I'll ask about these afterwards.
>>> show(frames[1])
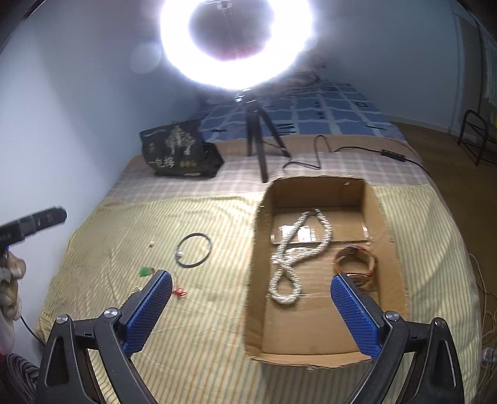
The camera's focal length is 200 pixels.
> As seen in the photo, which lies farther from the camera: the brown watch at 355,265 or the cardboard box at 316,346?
The brown watch.
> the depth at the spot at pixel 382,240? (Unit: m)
0.223 meters.
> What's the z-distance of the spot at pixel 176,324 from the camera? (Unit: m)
0.238 meters.
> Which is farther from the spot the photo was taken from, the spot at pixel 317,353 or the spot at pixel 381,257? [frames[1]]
The spot at pixel 381,257.
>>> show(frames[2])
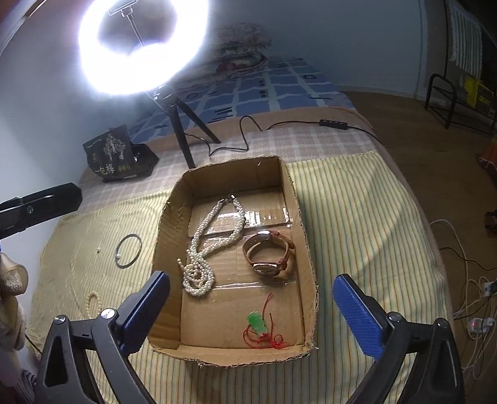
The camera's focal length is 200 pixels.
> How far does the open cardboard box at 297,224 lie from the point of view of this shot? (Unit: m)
0.228 meters.
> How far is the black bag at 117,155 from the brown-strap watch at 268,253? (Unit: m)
0.448 meters.
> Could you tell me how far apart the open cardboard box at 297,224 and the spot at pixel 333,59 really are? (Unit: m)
1.656 meters.
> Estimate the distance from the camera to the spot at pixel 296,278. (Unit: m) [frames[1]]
0.247 meters.
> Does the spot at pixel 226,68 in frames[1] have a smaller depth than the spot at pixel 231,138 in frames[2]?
Yes.
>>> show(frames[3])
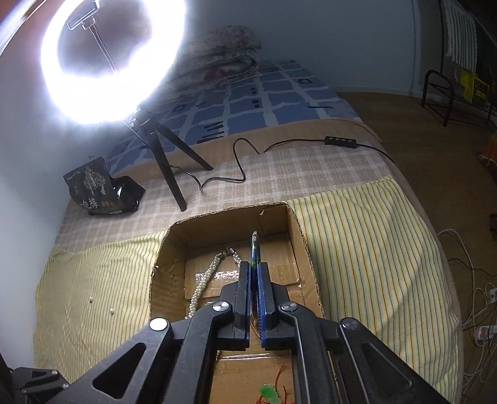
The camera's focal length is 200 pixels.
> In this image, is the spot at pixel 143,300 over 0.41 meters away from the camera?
No.
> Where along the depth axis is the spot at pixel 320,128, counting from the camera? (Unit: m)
0.439 meters.
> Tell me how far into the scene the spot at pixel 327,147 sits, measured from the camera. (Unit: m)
0.383 meters.
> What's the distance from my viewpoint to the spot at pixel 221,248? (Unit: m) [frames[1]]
0.328 meters.
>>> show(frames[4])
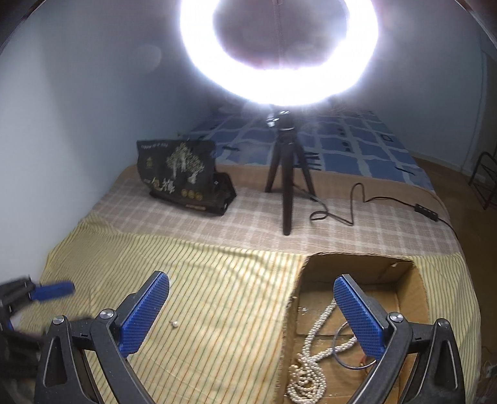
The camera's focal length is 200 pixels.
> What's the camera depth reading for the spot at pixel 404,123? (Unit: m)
1.146 meters.
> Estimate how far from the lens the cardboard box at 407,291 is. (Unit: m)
0.189 meters.
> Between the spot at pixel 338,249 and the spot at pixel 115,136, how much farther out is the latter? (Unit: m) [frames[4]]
0.219 meters.
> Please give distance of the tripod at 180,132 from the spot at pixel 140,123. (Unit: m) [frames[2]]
0.658 meters.
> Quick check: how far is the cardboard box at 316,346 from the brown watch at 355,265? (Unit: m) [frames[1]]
0.127 meters.
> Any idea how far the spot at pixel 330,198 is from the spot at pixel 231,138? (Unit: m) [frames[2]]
0.295 meters.
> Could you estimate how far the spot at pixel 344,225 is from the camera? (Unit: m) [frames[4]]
0.341 meters.
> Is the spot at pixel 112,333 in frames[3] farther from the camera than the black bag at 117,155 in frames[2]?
No.
